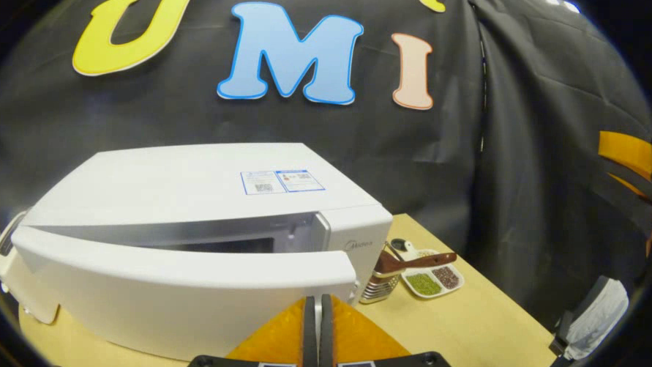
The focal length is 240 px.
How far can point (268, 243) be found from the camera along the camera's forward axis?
0.225 metres

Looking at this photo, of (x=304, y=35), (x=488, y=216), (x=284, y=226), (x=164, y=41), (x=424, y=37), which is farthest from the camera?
(x=488, y=216)

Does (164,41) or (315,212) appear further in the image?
(164,41)

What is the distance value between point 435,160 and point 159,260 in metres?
0.843

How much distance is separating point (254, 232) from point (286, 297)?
0.301 ft

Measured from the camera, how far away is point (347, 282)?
14.1 cm

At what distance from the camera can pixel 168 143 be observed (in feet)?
1.513

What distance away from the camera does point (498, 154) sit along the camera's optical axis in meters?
0.682

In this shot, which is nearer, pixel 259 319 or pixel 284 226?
pixel 259 319

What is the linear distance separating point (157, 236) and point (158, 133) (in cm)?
41.3

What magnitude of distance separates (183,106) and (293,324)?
0.551 metres

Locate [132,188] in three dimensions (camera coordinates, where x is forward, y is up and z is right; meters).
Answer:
(0.199, -0.004, -0.220)

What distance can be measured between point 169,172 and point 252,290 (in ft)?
0.736

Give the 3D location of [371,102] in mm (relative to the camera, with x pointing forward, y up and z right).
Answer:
(646, 270, 135)

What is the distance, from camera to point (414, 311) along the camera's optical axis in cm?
40.0

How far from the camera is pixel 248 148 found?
0.394 m

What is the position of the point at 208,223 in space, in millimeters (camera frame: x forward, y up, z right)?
(181, -39, -102)

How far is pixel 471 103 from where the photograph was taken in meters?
0.725

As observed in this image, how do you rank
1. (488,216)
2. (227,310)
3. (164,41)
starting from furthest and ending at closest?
(488,216), (164,41), (227,310)

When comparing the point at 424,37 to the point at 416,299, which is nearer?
the point at 416,299

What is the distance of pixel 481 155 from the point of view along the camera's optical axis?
2.492ft

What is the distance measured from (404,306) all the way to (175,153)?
0.554 m

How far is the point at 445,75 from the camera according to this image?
0.693 m
